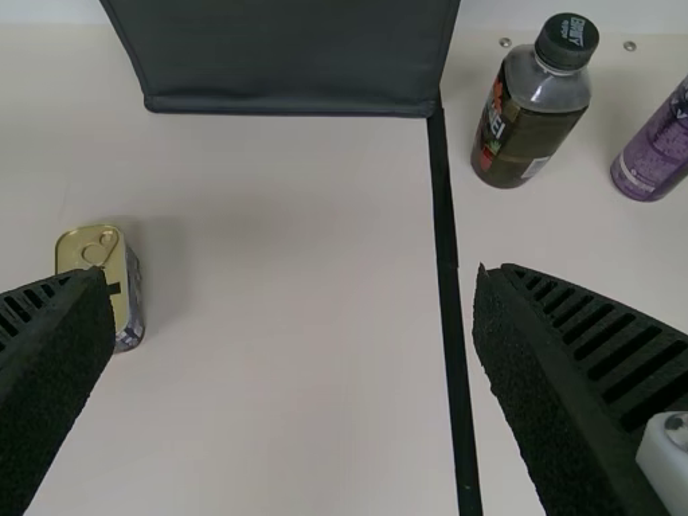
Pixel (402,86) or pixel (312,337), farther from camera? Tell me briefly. pixel (402,86)
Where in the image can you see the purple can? (687,126)
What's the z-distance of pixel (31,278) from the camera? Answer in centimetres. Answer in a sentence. It's 45.6 cm away.
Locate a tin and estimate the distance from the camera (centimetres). (124,257), 42.5 cm
